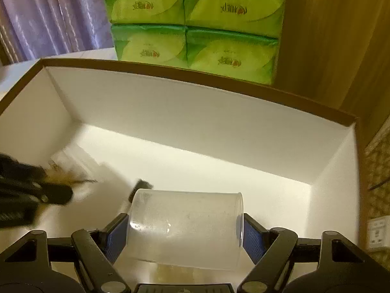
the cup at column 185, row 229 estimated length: 6.4 centimetres.
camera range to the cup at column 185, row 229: 12.7 centimetres.
